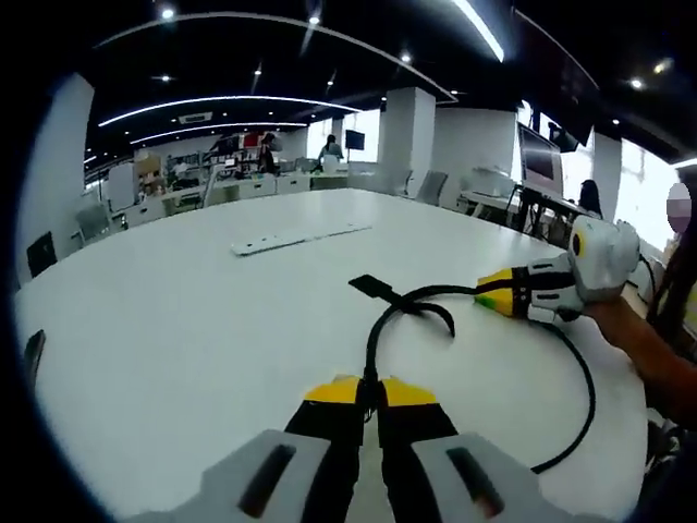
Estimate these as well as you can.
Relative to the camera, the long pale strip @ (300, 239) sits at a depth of 0.400 m.
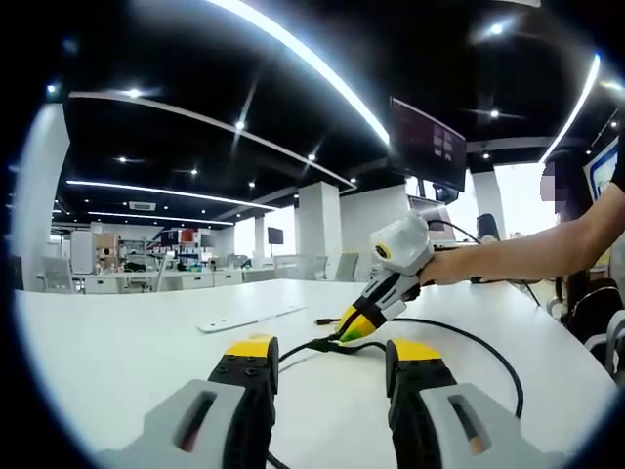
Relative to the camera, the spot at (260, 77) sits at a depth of 1.727 m.
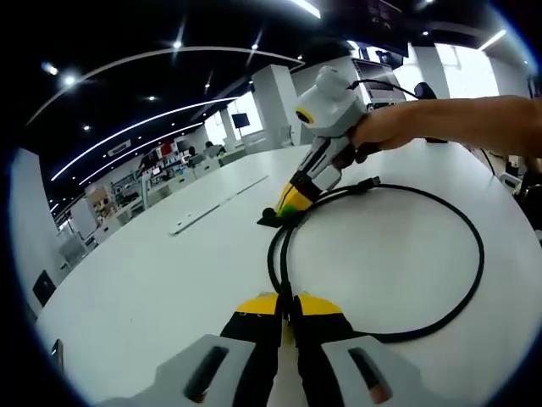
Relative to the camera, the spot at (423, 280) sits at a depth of 0.101 m.
